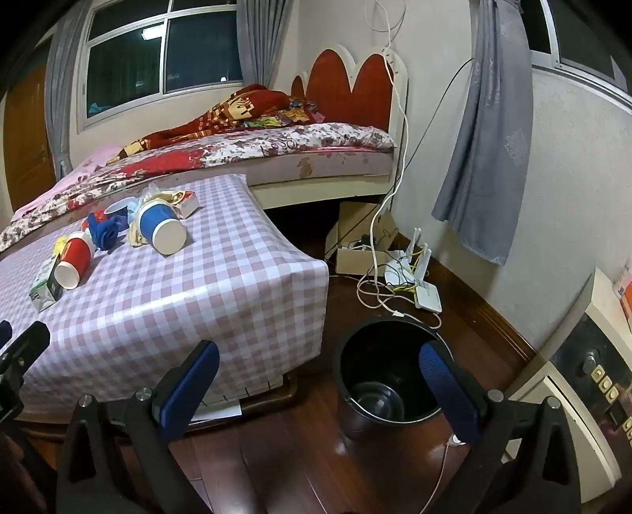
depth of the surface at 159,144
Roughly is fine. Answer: Approximately 109 cm.
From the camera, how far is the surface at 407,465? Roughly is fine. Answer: It's 41 cm away.
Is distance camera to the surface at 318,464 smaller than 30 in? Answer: Yes.
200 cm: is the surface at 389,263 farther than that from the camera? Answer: No.
